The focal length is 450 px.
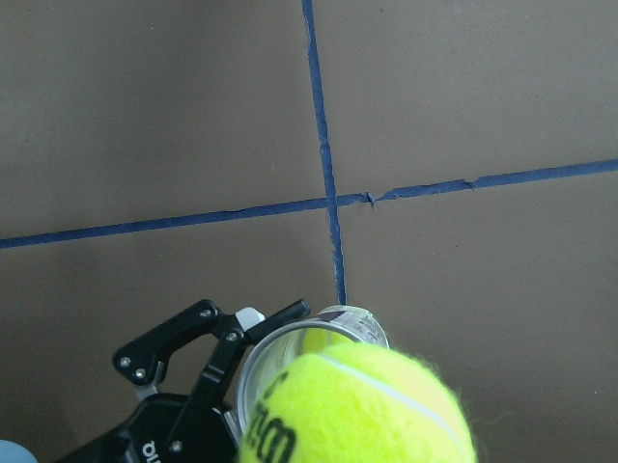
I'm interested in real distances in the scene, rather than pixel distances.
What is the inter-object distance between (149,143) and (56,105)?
119 millimetres

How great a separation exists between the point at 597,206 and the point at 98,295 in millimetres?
483

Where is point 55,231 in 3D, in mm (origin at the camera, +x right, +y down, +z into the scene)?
(-268, 1, 469)

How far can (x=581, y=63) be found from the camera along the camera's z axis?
41.4cm

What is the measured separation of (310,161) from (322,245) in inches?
3.29

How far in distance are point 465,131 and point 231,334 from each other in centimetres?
30.6

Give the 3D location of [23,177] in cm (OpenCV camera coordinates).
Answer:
(-31.0, -5.7, 48.1)

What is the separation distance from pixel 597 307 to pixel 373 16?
34.3 cm

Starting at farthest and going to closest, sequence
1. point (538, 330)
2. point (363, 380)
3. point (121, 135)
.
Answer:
point (121, 135) > point (538, 330) > point (363, 380)

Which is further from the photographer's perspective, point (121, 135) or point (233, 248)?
point (121, 135)

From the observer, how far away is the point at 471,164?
0.417 m

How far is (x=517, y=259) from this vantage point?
0.401 meters

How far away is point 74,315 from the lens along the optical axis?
1.495 ft

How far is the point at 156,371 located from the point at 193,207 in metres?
0.246

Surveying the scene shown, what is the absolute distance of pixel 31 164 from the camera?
482 millimetres

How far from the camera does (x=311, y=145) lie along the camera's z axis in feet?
1.444

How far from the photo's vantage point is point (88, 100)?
481mm

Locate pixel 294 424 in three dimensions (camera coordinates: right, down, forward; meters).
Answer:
(-0.004, 0.053, 0.121)

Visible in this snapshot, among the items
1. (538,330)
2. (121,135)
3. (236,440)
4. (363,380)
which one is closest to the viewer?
(363,380)

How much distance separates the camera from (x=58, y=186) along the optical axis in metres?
0.474

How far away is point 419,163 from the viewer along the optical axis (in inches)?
16.67

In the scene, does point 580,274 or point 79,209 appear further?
point 79,209

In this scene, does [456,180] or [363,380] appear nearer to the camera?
[363,380]
